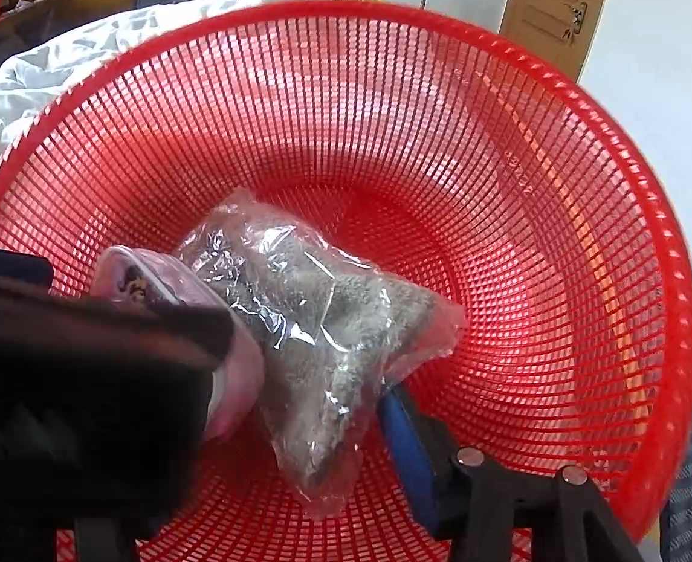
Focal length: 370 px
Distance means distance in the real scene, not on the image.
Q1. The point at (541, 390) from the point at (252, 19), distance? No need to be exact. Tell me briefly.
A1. Around 283 millimetres, point to point.

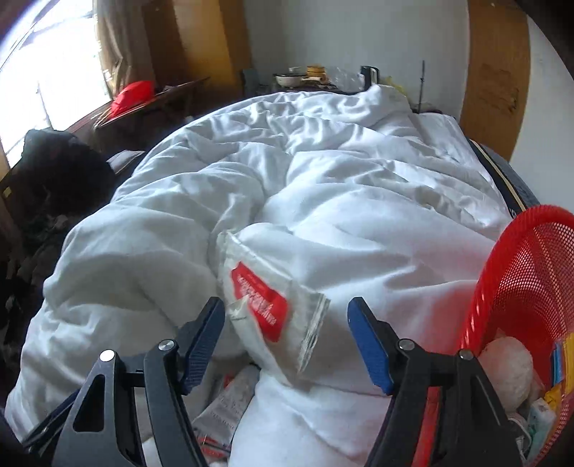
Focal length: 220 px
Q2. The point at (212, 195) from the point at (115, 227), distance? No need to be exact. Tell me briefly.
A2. Around 174 millimetres, point to point.

